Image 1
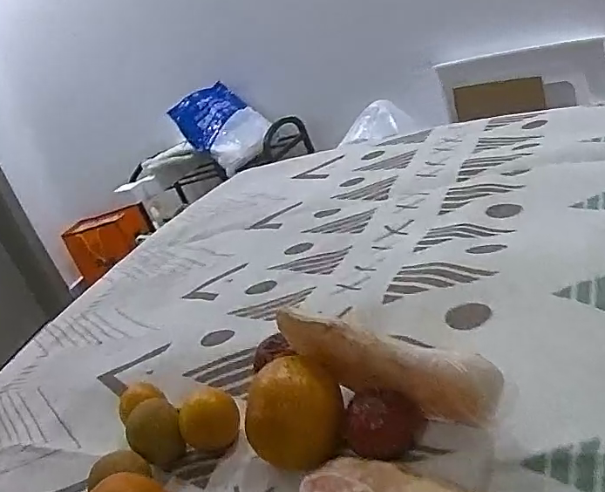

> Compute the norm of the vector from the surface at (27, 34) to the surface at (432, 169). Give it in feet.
8 ft
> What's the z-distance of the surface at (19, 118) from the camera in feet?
9 ft
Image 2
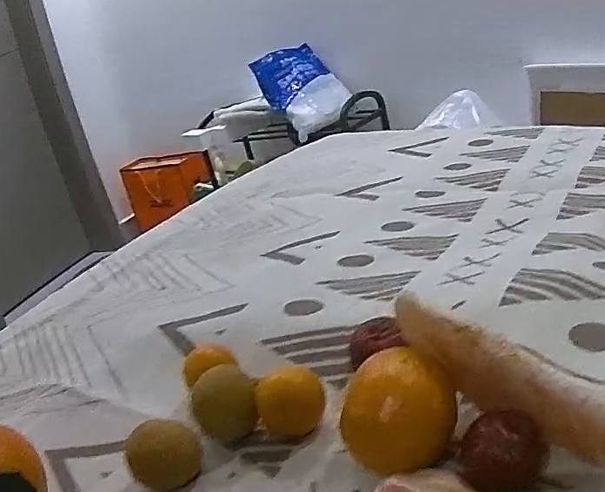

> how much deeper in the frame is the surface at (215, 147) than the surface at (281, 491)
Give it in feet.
6 ft
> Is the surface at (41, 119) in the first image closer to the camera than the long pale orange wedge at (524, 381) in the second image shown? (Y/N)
N
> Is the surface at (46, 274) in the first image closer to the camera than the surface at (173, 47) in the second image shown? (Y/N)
N
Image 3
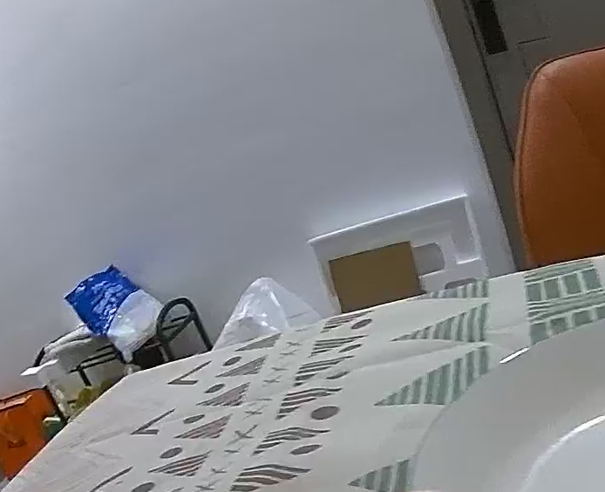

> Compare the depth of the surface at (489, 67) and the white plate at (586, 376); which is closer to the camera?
the white plate at (586, 376)
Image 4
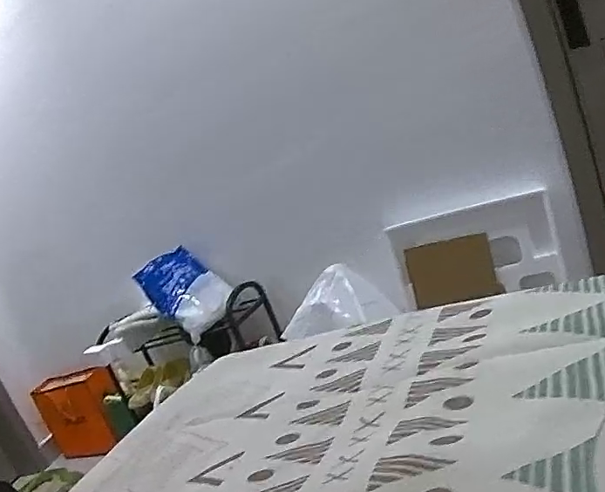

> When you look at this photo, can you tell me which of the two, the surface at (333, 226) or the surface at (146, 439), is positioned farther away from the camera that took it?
the surface at (333, 226)
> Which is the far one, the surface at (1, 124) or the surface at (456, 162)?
the surface at (1, 124)
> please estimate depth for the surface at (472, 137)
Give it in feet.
6 ft
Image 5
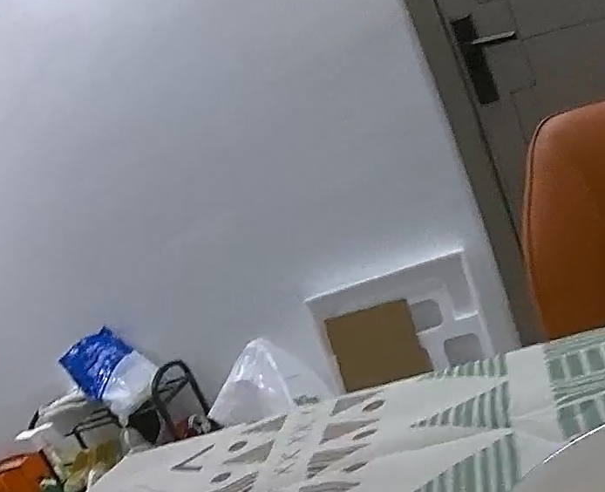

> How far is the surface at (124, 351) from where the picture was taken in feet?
7 ft
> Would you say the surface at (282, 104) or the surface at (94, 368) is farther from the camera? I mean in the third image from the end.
the surface at (94, 368)
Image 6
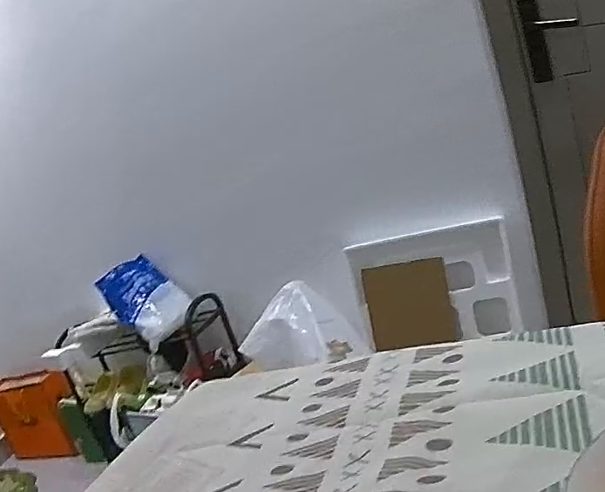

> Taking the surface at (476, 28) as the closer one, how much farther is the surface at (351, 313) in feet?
1 ft
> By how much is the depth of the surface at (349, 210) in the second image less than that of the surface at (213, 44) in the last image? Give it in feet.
5 ft
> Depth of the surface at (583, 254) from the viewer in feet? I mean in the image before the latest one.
2 ft
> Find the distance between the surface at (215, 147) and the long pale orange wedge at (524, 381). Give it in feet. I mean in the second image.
7 ft
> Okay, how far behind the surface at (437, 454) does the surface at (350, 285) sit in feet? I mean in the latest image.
5 ft
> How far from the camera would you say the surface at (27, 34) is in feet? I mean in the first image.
8 ft
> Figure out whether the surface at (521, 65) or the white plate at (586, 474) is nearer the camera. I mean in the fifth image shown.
the white plate at (586, 474)
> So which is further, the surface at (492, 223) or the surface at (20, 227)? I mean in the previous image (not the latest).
the surface at (20, 227)
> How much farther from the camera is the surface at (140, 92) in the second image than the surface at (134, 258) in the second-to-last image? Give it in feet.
2 ft
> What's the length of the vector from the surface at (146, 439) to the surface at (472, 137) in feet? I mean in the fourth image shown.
4 ft
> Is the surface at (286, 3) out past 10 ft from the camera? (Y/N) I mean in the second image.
N
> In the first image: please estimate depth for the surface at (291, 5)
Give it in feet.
6 ft
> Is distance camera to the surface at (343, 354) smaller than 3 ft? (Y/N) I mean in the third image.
Y
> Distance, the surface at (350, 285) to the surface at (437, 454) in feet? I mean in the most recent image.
5 ft
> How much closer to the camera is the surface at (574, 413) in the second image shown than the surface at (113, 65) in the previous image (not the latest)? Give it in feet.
6 ft
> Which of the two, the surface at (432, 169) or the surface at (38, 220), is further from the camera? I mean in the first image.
the surface at (38, 220)
